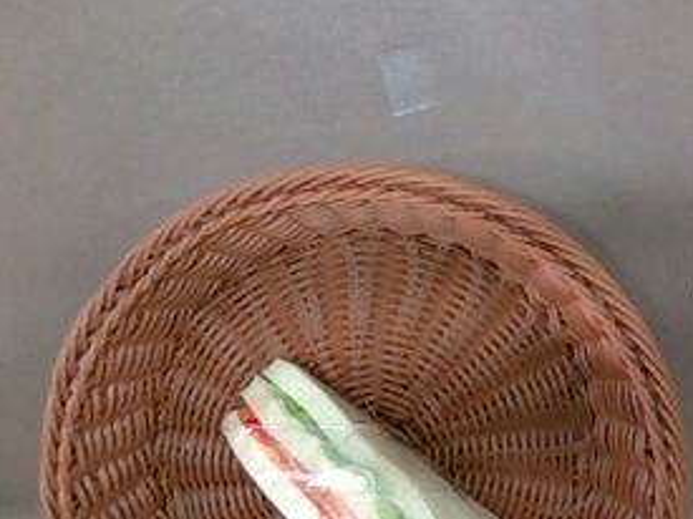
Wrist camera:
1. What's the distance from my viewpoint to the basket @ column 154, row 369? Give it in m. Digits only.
0.485
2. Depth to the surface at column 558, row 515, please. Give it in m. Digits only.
0.478
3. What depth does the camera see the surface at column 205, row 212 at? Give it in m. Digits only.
0.433
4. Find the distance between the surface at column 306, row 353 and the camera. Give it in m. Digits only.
0.486
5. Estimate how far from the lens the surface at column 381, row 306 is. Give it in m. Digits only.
0.477
